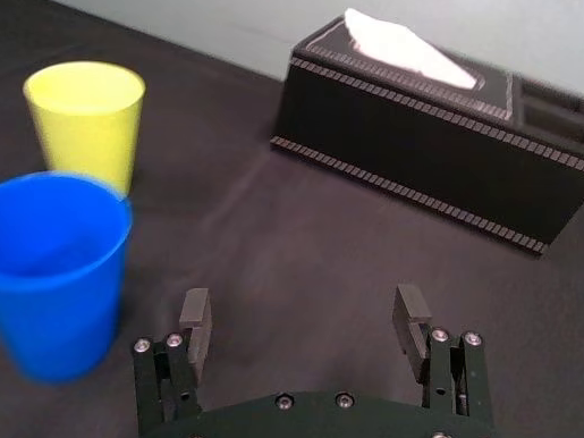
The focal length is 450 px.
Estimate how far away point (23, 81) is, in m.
0.414
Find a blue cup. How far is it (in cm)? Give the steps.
Pixel: (43, 268)
Endpoints: (18, 367), (47, 172)
Size in pixels = √((47 - 18)² + (367 - 172)²) = 197 px
Physical size ≈ 8.7 cm
Distance from the camera = focal length · physical size / size in pixels = 450 · 8.7 / 197 = 19.9 cm
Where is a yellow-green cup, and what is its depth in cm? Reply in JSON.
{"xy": [87, 120], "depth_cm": 24.7}
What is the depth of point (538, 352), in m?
0.277
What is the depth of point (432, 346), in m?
0.153
